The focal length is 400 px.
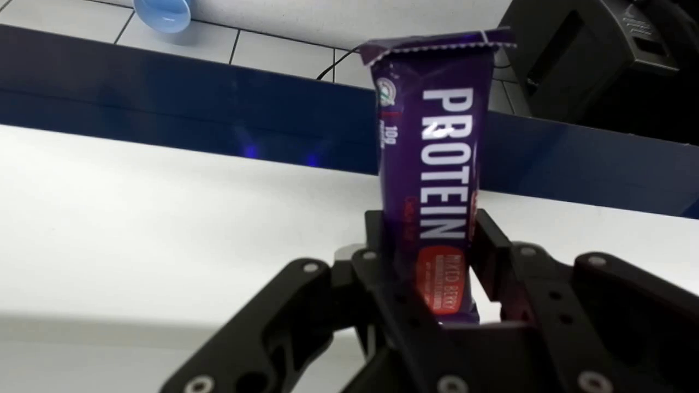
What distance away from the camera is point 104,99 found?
20.2cm

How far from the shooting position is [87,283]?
0.302 metres

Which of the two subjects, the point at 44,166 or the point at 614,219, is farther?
the point at 614,219

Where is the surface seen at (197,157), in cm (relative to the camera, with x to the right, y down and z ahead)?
(-7.7, -1.7, 19.7)

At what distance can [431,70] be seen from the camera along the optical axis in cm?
11.7

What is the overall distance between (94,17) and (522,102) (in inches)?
35.45

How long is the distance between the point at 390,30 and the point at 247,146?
723mm

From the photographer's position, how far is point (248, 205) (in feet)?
0.746

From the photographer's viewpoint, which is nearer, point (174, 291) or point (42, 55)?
point (42, 55)

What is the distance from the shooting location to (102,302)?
12.95 inches

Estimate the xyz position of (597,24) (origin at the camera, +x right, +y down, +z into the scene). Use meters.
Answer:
(0.345, -0.237, 0.565)

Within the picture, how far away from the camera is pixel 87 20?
29.25 inches

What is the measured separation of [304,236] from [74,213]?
0.133 m

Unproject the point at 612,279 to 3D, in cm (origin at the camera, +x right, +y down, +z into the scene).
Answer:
(7.2, 2.4, 11.0)

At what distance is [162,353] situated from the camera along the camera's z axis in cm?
41.5

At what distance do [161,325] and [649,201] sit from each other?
39.9cm

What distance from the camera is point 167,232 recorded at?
24.8cm

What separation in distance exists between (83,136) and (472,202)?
175 mm

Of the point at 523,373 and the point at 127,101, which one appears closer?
the point at 523,373

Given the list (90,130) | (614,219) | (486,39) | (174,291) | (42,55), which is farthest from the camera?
(174,291)

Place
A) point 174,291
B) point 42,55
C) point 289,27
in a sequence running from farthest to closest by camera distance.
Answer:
1. point 289,27
2. point 174,291
3. point 42,55

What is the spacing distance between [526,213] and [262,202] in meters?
0.156

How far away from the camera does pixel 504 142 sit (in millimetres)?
255
